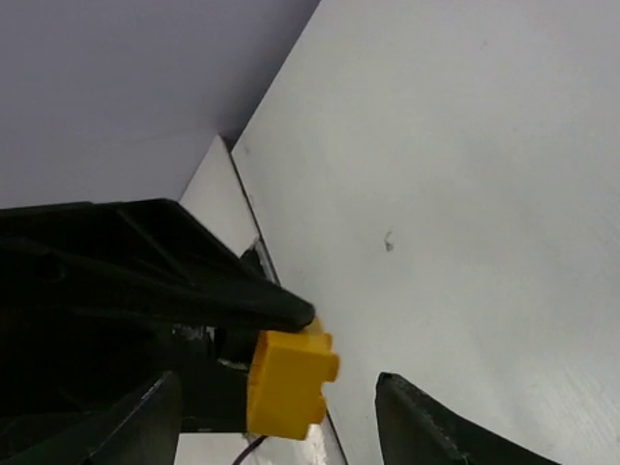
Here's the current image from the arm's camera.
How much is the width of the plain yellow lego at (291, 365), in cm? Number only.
2.4
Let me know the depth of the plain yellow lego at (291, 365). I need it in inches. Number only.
6.2
